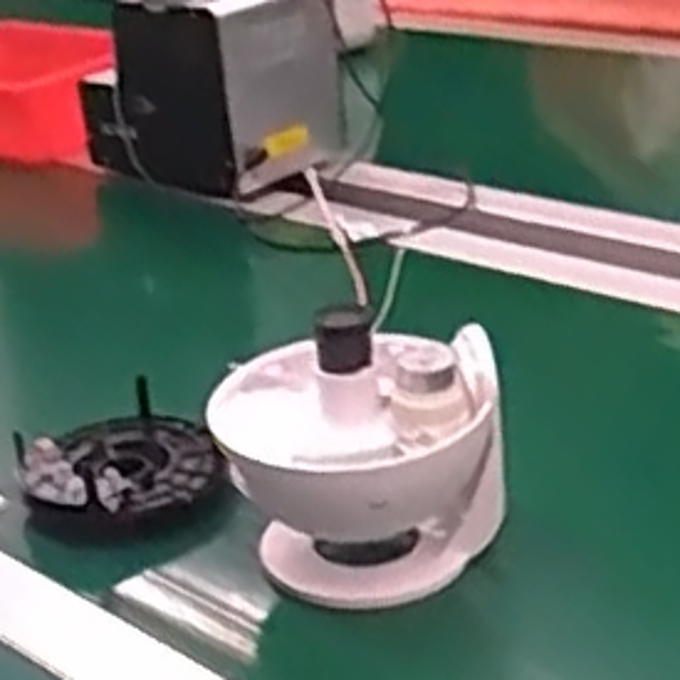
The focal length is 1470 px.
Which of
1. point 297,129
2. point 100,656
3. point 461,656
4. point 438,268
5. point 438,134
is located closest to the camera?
point 461,656

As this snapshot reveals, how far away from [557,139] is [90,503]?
1395mm

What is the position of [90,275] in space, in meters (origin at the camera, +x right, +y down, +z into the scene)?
(-0.214, -0.055, 1.259)

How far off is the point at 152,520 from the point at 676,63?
144.0 centimetres

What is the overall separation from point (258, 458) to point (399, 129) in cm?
135.4

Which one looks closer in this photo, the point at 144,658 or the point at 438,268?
the point at 438,268

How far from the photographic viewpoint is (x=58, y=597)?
160.0 cm

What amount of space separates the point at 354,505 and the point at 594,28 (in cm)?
143.8

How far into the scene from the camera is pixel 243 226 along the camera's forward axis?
3.608 feet

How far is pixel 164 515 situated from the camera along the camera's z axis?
691mm

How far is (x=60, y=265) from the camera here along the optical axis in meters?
1.288

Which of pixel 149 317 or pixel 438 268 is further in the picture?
pixel 149 317

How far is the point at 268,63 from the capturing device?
115.0 centimetres

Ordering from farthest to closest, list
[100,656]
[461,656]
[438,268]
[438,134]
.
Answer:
[438,134], [100,656], [438,268], [461,656]

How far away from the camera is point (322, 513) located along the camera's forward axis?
61.9 centimetres

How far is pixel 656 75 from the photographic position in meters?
1.955

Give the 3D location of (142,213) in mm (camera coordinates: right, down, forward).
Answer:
(-157, -100, 1170)

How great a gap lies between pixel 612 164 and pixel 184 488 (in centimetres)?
138.3

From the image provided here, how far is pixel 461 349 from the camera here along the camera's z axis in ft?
2.037

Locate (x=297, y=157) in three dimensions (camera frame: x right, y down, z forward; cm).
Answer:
(-3.4, -14.5, 117.7)

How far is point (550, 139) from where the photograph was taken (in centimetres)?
196.5

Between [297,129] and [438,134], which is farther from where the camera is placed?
[438,134]

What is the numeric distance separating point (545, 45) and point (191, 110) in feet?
2.759
